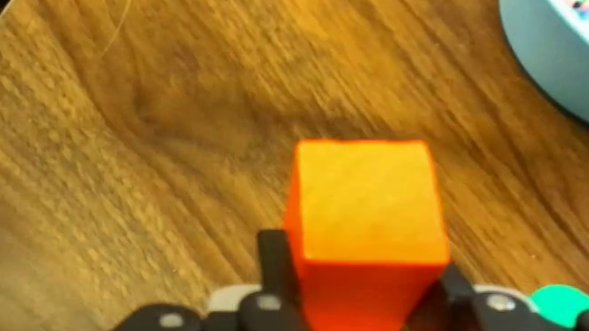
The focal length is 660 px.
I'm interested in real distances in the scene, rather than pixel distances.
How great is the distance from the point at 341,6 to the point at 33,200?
0.540ft

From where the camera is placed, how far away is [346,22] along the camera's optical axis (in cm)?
31.3

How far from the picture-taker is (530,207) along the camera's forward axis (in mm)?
290

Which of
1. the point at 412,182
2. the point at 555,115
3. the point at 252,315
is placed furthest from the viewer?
the point at 555,115

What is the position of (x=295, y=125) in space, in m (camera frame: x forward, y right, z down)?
(0.285, 0.000, -0.017)

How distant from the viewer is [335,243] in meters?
0.137

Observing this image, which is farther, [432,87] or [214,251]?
[432,87]

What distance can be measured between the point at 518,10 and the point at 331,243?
7.57 inches

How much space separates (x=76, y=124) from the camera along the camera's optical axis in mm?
265

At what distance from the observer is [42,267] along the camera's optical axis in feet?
0.782

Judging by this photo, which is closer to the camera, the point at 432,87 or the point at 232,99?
the point at 232,99

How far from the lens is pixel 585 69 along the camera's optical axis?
26.6cm

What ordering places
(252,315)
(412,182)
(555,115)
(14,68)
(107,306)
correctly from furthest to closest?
(555,115), (14,68), (107,306), (412,182), (252,315)

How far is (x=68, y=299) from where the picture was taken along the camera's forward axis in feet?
0.772

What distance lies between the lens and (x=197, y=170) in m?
0.267

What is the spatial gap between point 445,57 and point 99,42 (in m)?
0.156

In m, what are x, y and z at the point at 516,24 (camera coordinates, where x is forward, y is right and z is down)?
(0.300, 0.094, -0.060)

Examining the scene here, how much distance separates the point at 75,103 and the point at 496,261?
18.4 centimetres

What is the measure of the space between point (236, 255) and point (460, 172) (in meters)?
0.104

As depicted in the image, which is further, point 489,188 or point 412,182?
point 489,188

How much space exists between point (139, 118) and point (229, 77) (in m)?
0.044

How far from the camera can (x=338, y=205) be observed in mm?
142

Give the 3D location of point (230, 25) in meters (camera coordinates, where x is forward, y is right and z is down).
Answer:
(0.300, -0.029, -0.063)
